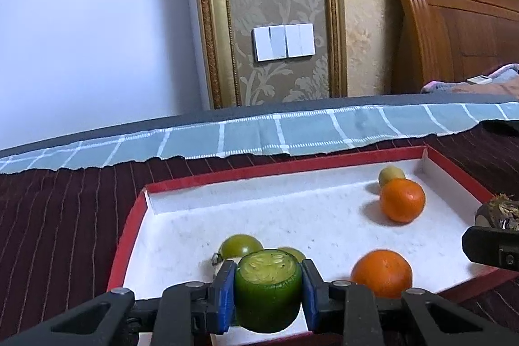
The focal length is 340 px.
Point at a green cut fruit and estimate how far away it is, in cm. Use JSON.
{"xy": [268, 291], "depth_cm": 12.9}
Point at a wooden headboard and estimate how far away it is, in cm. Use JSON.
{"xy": [473, 36], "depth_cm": 104.0}
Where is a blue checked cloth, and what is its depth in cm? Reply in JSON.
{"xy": [271, 131], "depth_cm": 51.8}
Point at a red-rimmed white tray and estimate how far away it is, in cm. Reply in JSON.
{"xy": [457, 176], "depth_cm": 31.1}
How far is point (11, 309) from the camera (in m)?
0.22
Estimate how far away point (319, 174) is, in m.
0.35
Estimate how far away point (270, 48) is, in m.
0.83
